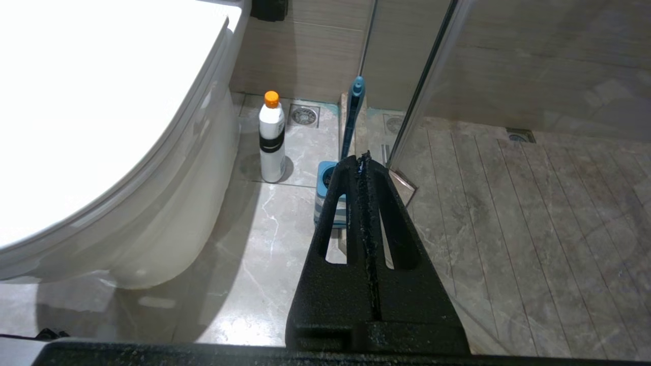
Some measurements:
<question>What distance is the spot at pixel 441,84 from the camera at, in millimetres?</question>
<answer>431 millimetres</answer>
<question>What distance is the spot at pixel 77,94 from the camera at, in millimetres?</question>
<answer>429 millimetres</answer>
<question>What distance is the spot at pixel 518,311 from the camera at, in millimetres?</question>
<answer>737 millimetres</answer>
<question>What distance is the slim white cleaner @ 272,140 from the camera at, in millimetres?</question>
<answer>785 millimetres</answer>
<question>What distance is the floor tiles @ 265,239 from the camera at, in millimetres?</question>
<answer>814 millimetres</answer>
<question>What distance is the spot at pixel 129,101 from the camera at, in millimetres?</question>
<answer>434 millimetres</answer>
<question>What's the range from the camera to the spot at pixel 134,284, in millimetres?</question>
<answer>690 millimetres</answer>
